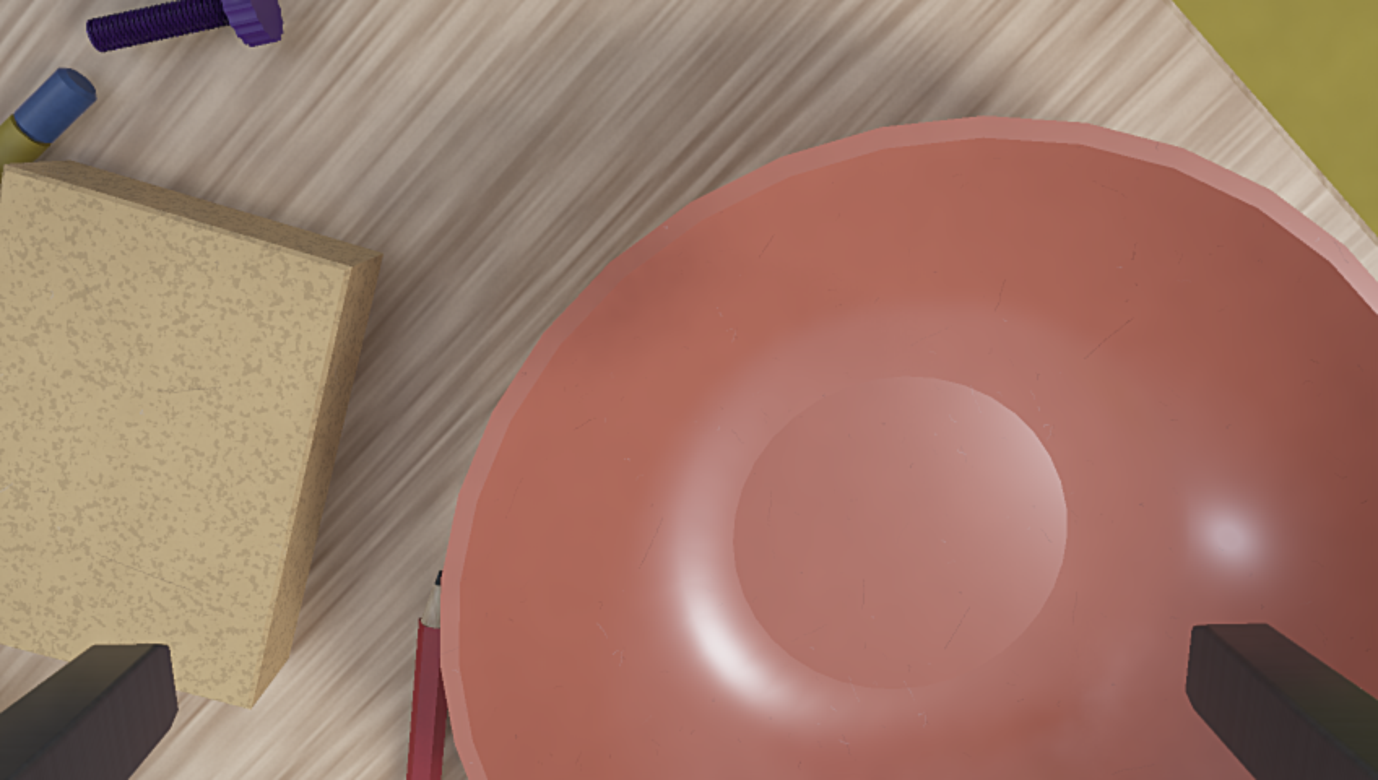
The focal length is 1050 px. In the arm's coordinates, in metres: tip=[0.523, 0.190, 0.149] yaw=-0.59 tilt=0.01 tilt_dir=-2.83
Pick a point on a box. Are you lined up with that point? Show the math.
Box: at (166, 420)
Going straight down, the gripper lands at: (683, 415)
Gap right in the picture ≈ -0.093 m
Gap up in the picture ≈ 0.004 m
Picture right, in the arm's axes = (cos(yaw), sin(yaw)) = (cos(-0.59), sin(-0.59)) = (0.831, -0.556)
Picture up, in the arm's axes = (-sin(yaw), cos(yaw)) = (0.556, 0.831)
Move = gap right × picture right + gap up × picture up = -0.093 × (0.831, -0.556) + 0.004 × (0.556, 0.831) = (-0.075, 0.055) m
Goal = tip + move = (0.523, 0.190) + (-0.075, 0.055) = (0.448, 0.245) m
Distance to move = √((-0.075)² + 0.055²) = 0.093 m
Lined up (within 0.02 m)? 0.093 ≥ 0.02, so no
